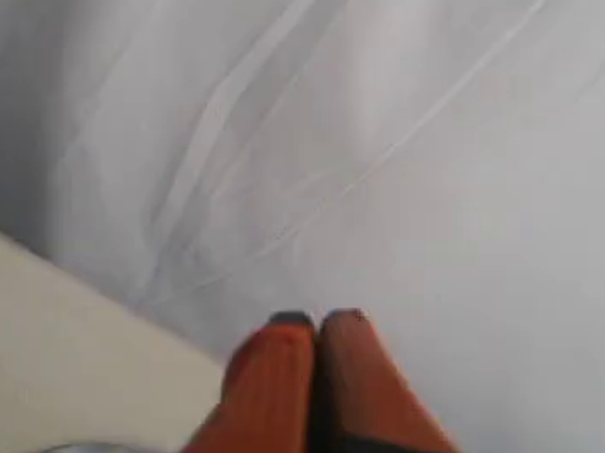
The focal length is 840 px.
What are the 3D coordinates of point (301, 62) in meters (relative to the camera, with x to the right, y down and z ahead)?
(-0.001, -0.155, 0.786)

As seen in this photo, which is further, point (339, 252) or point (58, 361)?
point (339, 252)

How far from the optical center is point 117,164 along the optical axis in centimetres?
82.6

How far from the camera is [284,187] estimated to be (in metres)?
0.84

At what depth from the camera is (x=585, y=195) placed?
2.771 ft

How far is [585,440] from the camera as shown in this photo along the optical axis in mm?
951

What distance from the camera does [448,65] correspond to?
0.79 metres

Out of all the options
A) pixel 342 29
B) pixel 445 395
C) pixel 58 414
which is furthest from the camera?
pixel 445 395

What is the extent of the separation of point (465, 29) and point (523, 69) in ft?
0.23

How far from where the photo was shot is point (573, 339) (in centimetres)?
90.7

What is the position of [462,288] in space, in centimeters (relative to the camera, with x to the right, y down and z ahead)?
(16.6, 6.3, 88.5)

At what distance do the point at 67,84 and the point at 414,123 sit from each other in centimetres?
33.4

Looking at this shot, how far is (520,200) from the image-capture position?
2.777 feet

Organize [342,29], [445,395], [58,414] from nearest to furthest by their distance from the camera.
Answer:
[58,414]
[342,29]
[445,395]

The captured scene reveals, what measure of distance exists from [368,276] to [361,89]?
0.656 ft

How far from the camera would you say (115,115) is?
805 millimetres

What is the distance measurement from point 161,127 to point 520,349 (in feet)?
1.46

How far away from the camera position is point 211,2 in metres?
0.76

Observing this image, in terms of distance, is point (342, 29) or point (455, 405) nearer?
point (342, 29)

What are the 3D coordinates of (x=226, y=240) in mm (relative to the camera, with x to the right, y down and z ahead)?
(-78, 14, 863)

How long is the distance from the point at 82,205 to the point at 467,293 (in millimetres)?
403

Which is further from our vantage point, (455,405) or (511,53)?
(455,405)

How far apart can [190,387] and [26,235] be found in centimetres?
24.1
